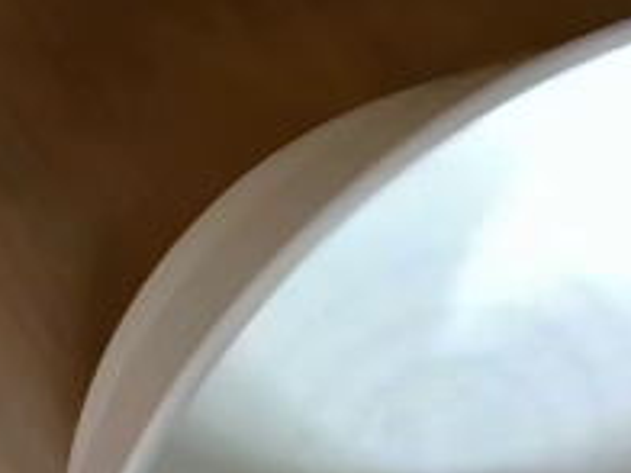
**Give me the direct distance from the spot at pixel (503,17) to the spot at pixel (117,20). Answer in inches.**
1.8

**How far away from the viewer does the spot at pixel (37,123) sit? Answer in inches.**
4.5

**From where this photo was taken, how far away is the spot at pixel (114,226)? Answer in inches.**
4.8

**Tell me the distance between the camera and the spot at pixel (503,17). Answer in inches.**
5.2

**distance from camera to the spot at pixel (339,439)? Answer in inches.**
5.2

